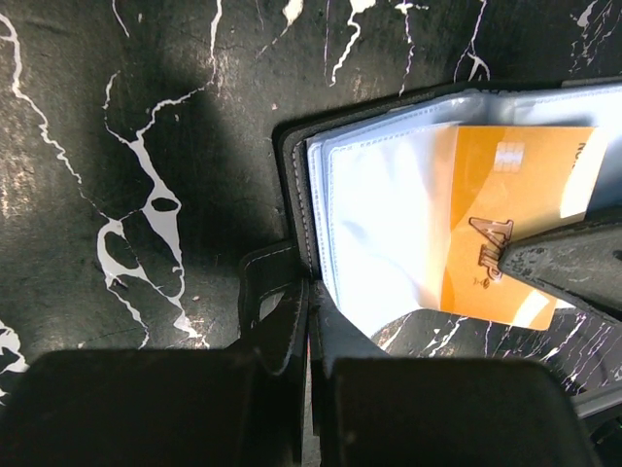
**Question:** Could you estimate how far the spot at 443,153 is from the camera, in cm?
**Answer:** 14 cm

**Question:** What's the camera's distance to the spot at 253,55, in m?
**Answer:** 0.10 m

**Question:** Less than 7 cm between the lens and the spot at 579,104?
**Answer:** no

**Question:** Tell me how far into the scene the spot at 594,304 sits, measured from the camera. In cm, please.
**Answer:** 14 cm

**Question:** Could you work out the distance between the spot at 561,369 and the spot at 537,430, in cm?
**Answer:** 36 cm

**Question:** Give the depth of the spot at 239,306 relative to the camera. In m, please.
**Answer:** 0.14 m

